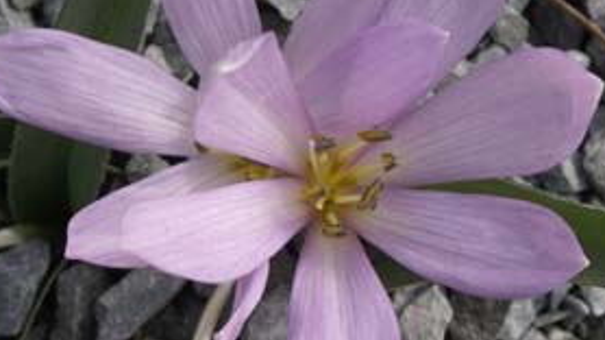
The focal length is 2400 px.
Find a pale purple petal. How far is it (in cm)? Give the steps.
Position in the image: (475, 240)
Endpoints: (353, 216), (588, 262)
Size in pixels = √((588 - 353)² + (262 - 216)²) = 239 px
Actual size ≈ 2.7 cm
Distance from the camera = focal length · actual size / size in pixels = 2400 · 2.7 / 239 = 27.1 cm
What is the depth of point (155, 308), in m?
0.312
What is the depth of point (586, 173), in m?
0.330
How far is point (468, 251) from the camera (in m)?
0.269
